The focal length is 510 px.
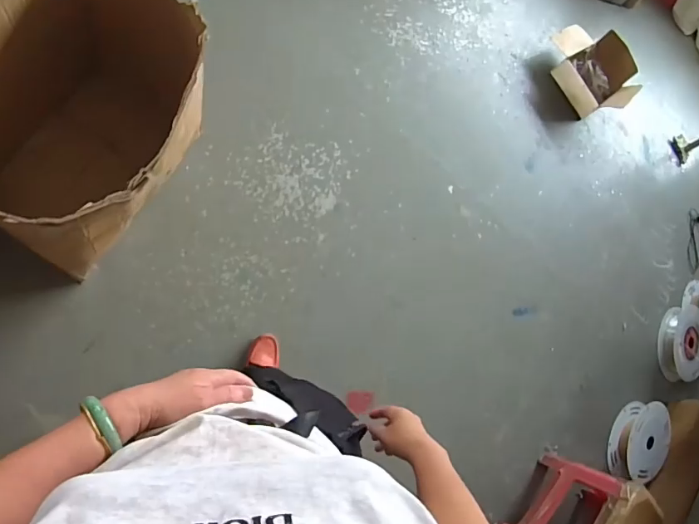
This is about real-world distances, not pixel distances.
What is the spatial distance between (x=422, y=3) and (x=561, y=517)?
193.7 cm

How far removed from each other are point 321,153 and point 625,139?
137.9 centimetres

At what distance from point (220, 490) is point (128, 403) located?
193mm

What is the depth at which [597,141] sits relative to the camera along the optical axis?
1.908m

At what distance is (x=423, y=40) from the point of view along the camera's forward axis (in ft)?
5.765

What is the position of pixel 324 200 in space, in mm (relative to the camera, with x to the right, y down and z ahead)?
(-73, -179, 1509)

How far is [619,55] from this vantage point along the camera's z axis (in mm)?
1866

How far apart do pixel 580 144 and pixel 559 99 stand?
18.8 cm

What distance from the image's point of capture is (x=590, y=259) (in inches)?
69.23

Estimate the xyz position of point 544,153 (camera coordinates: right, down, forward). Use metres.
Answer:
(0.757, -0.379, 1.805)

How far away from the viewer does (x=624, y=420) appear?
5.394 feet

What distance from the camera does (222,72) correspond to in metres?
1.505

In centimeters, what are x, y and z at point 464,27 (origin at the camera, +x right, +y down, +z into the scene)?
(50.1, -86.9, 180.6)

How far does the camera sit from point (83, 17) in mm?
1001

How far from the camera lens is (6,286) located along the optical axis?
116.9cm

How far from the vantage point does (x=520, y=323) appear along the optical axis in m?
1.618
